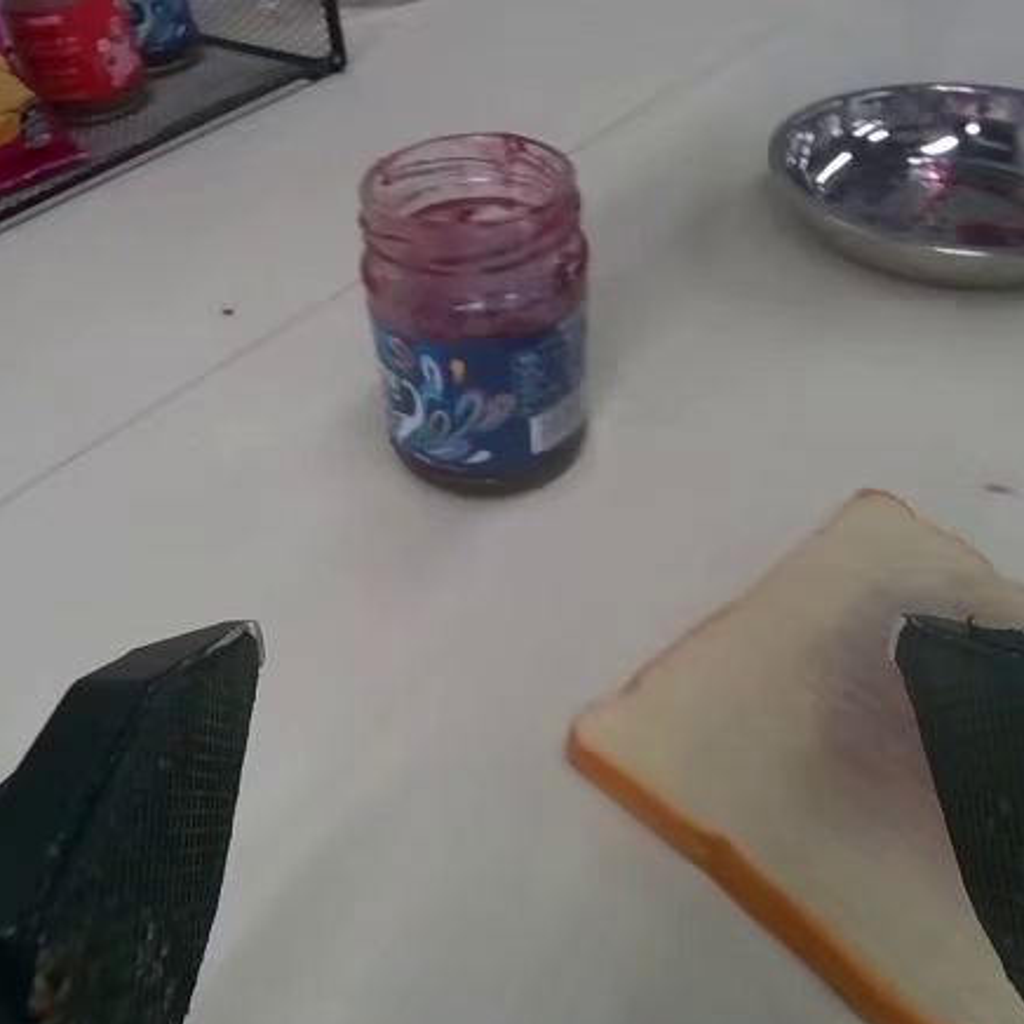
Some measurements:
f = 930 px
Q: Please estimate the real-world length of the jam at x=475, y=247, taking its longest visible dimension.
A: 4.0 cm
B: 6.0 cm
C: 2.6 cm
D: 9.1 cm
A: D
Q: Wider than 2 cm? I mean the jam at x=475, y=247.
A: No
B: Yes
A: B
Q: Tell me how far into the scene the bread slice at x=764, y=745 sits, measured from the camera.
A: 10.0 cm
B: 18.2 cm
A: B
Q: What depth does the camera see the jam at x=475, y=247 at?
A: 6.0 cm
B: 3.2 cm
C: 20.6 cm
D: 11.1 cm
A: C
